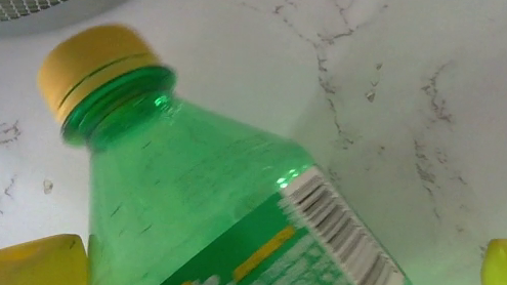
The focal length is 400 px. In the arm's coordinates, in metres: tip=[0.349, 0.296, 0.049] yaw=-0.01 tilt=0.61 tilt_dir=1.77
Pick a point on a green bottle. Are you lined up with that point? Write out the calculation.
Green bottle: pixel (272, 269)
Where the gripper would land if it went straight down: (285, 258)
Error right in the image ≈ 0.001 m
Error up in the image ≈ 0.003 m
Image right, in the arm's axes = (cos(yaw), sin(yaw)) = (cos(-0.01), sin(-0.01)) = (1.000, -0.010)
Image up, in the arm's axes = (-sin(yaw), cos(yaw)) = (0.010, 1.000)
Move = error right * image right + error up * image up = 0.001 * (1.000, -0.010) + 0.003 * (0.010, 1.000) = (0.001, 0.003) m
New position = tip + move = (0.349, 0.296) + (0.001, 0.003) = (0.350, 0.299) m
Distance to move = sqrt(0.001^2 + 0.003^2) = 0.003 m
Lined up (within 0.02 m)? 0.003 < 0.02, so yes
